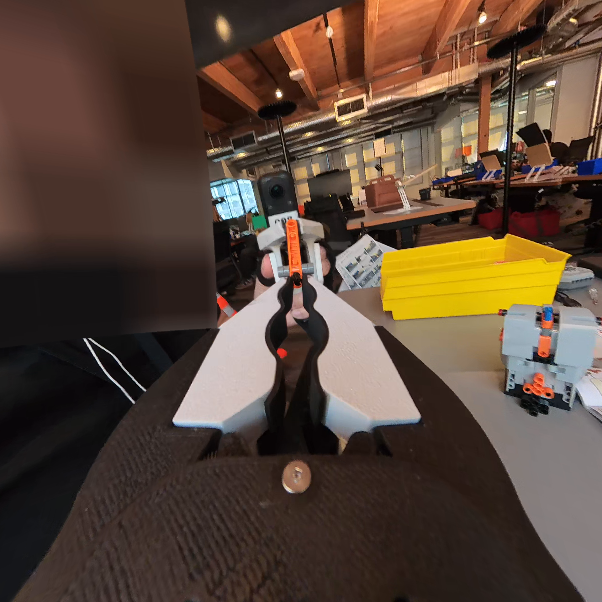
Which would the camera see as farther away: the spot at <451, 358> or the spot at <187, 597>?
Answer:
spot at <451, 358>
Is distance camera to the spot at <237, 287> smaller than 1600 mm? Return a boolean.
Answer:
False
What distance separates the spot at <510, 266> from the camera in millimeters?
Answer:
431
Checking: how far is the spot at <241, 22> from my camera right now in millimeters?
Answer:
2337
